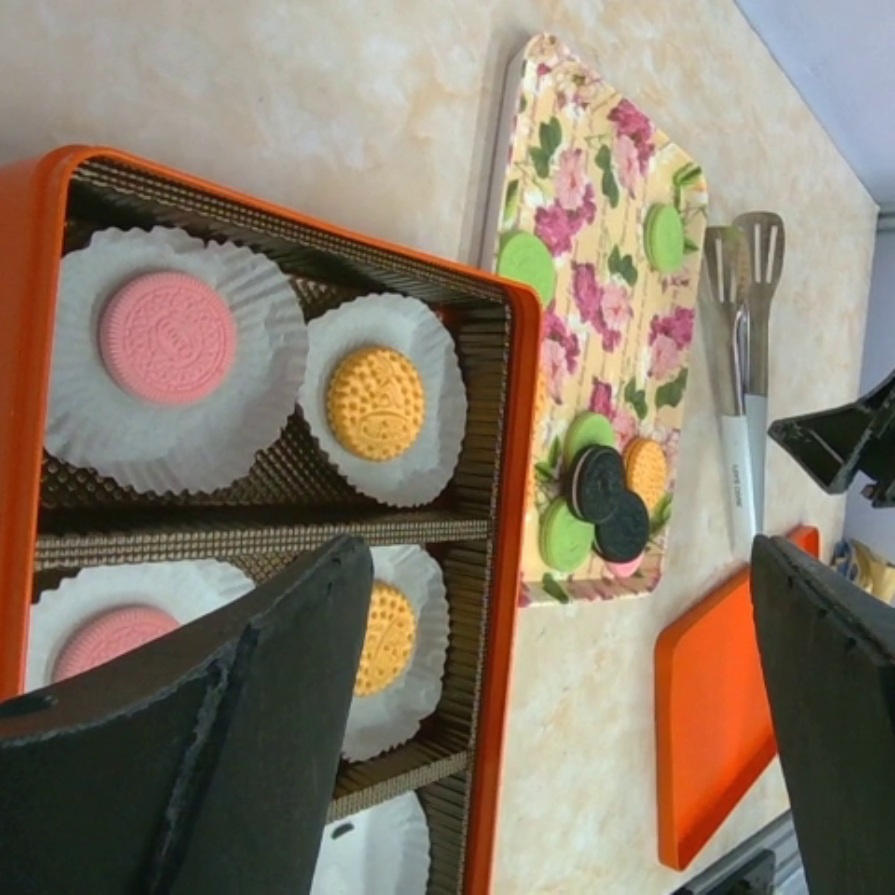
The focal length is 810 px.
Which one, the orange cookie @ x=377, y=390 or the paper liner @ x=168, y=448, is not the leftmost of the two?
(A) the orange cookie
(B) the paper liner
(A)
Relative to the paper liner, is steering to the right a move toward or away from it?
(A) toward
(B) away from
(B)
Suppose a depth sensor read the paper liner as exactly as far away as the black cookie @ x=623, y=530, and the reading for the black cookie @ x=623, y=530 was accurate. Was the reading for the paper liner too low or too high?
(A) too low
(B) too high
(B)
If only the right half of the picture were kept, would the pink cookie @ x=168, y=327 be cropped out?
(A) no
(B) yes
(B)
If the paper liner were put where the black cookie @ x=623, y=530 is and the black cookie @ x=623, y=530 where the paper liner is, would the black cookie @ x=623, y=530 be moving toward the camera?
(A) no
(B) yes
(B)
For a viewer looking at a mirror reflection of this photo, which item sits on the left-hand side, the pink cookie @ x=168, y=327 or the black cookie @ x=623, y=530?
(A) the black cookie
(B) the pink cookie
(A)
